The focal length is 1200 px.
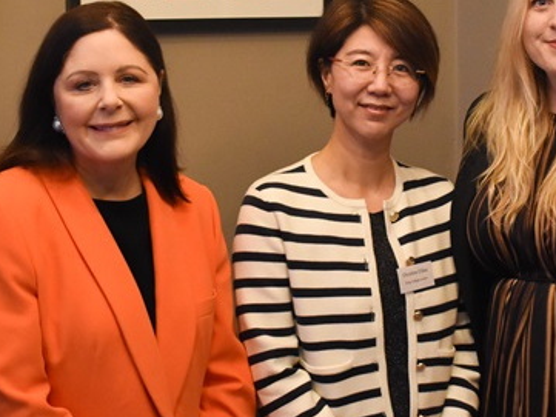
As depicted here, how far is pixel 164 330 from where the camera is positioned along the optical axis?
2064mm

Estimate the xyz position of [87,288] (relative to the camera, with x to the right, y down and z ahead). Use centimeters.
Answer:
(-31, 13, 199)

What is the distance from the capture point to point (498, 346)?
2.33m

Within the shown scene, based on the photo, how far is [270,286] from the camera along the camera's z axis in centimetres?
226

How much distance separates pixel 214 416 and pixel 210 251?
298 mm

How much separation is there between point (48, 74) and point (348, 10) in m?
0.62

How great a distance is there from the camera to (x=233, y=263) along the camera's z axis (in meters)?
2.32

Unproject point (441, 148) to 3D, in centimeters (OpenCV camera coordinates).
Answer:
(48, -18, 353)

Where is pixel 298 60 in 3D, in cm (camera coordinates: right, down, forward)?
(5, -40, 322)

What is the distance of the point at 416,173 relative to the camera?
96.8 inches

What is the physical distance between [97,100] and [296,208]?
0.47m

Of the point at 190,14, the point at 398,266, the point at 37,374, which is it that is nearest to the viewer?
the point at 37,374

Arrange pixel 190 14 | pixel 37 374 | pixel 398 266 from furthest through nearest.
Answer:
pixel 190 14 → pixel 398 266 → pixel 37 374

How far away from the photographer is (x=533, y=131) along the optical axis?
234 cm

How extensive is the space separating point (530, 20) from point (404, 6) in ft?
0.82

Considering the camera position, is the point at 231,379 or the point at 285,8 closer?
the point at 231,379

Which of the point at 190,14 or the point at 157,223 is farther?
the point at 190,14

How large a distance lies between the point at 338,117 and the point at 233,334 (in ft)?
1.55

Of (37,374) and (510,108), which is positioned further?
(510,108)

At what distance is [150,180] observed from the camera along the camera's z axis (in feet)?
7.20

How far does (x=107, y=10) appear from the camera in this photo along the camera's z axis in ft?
6.81

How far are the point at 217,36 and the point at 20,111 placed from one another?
3.50 feet

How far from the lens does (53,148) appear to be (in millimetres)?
2089
